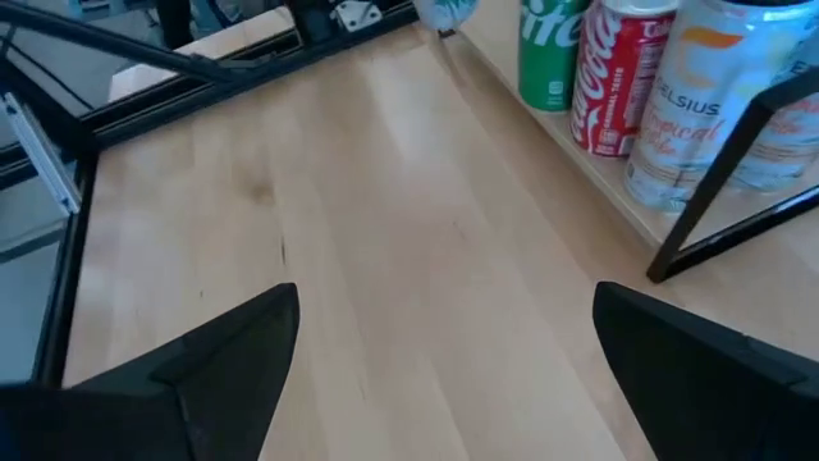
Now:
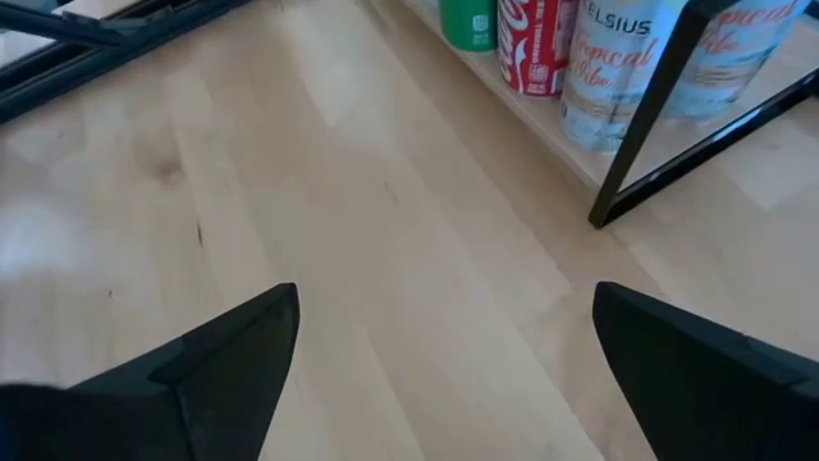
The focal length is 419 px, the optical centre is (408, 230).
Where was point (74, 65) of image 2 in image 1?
[191, 96]
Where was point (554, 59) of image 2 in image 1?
[625, 126]
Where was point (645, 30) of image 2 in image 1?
[714, 111]
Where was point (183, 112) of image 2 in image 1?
[277, 142]
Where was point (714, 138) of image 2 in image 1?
[777, 209]
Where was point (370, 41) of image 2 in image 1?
[448, 94]
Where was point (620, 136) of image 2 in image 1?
[683, 199]
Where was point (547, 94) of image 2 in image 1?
[614, 155]
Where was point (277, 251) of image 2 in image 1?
[351, 273]
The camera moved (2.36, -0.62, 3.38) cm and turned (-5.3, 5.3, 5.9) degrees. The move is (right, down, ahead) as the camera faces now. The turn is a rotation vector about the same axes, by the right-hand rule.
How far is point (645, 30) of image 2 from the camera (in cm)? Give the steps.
In image 1: (714, 111)
Lens distortion: small
With the camera's turn undone = (714, 111) rotated by (5.3, -5.3, -5.9) degrees = (652, 48)
Disparity in y = 48 − 30 = 18 px
Pixels from centre = 48 − 230 = -182 px
Depth = (focal length × move down − pixels from centre × move ahead) ÷ disparity = (419 × (-0.62) − (-182) × 3.38) ÷ 18 = (-259.78 − (-615.16)) ÷ 18 = 355.38 ÷ 18 = 19.7 cm
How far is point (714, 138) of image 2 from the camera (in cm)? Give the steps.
In image 1: (777, 209)
Lens distortion: small
With the camera's turn undone = (777, 209) rotated by (5.3, -5.3, -5.9) degrees = (712, 139)
Disparity in x = 712 − 714 = -2 px, too small to triangulate
Estimated depth ≈ 27.4 cm
